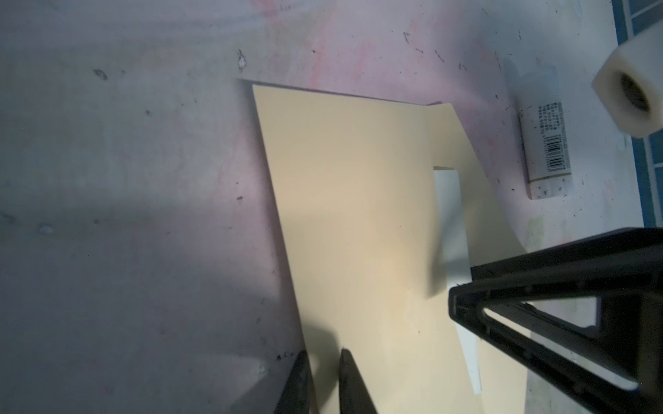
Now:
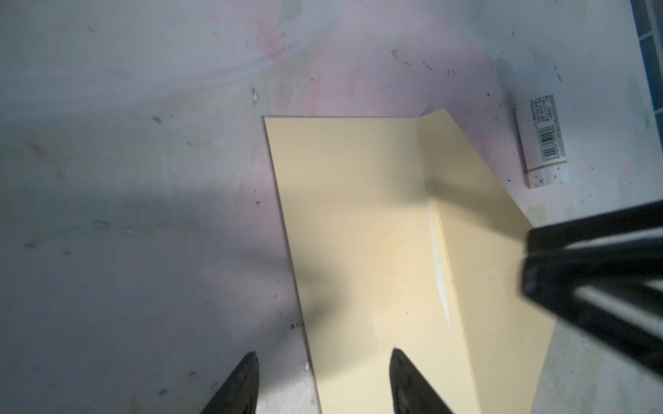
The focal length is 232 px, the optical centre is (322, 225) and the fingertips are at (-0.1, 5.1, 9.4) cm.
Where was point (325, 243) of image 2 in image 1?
[325, 253]
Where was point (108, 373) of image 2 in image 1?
out of view
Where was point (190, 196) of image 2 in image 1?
[146, 185]
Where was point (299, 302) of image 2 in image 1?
[290, 326]
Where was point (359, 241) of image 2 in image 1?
[366, 250]
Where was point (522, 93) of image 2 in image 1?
[529, 99]
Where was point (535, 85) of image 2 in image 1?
[543, 91]
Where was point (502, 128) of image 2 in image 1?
[507, 134]
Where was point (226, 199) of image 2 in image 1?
[197, 191]
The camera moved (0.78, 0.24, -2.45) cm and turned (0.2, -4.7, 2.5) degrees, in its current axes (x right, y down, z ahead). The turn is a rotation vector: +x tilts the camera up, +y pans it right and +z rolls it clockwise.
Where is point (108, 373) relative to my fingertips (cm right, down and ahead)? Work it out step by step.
Match in image 1: out of view, so can't triangulate
Estimated depth ≈ 9.2 cm
Right of the camera ≈ -8.5 cm
Down from the camera ≈ 5.4 cm
From the fingertips = (right, down, depth) − fingertips = (-8.5, 5.4, 9.2) − (-0.1, 5.1, 9.4) = (-8.4, 0.3, -0.2) cm
If I closed now, would that point be between the fingertips? no
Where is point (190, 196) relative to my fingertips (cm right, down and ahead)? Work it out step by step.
Match in image 1: (146, 185)
Lens distortion: small
With the camera's turn undone = (146, 185) rotated by (-0.2, 4.7, -2.5) degrees = (173, 195)
Parallax in x = 173 − 190 = -17 px
Pixels from centre = 173 − 322 = -149 px
Depth = (focal length × move right − pixels from centre × move ahead) ÷ parallax = (232 × 0.78 − (-149) × (-2.45)) ÷ (-17) = (180.96 − 365.05) ÷ (-17) = -184.09 ÷ (-17) = 10.8 cm
Right of the camera = (x − centre x) × depth ÷ focal length = (190 − 322) × 10.8 ÷ 232 = -6.1 cm
Down from the camera = (y − centre y) × depth ÷ focal length = (196 − 225) × 10.8 ÷ 232 = -1.4 cm
From the fingertips = (right, down, depth) − fingertips = (-6.1, -1.4, 10.8) − (-0.1, 5.1, 9.4) = (-6.0, -6.5, 1.4) cm
If I closed now, would that point be between the fingertips? no
